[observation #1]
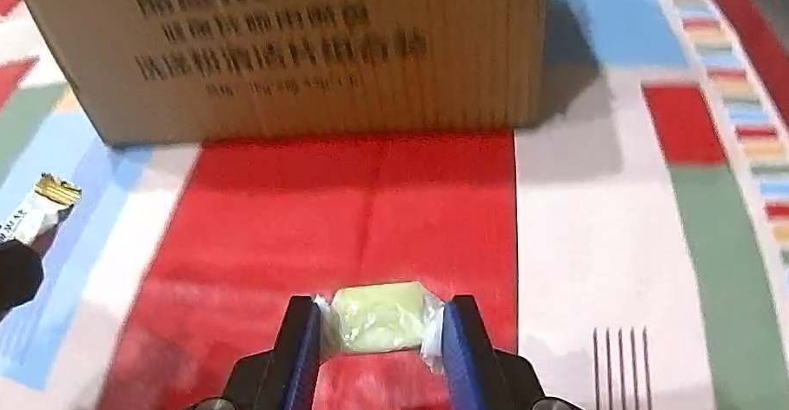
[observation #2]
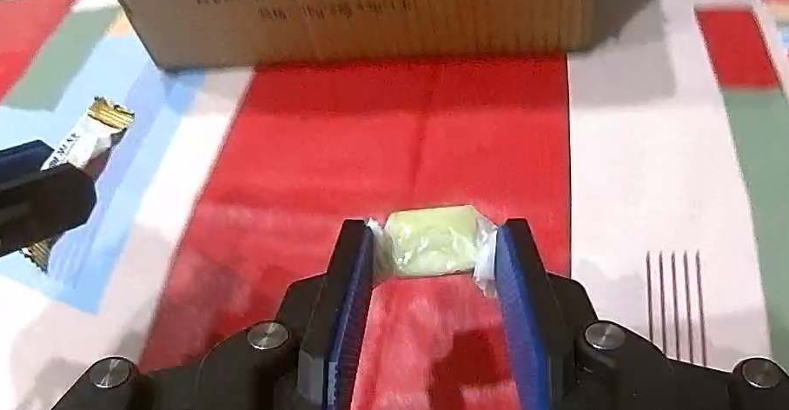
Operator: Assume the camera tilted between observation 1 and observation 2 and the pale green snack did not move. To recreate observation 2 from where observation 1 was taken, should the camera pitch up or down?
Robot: down
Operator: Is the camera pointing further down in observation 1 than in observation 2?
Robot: no
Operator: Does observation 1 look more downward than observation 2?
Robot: no
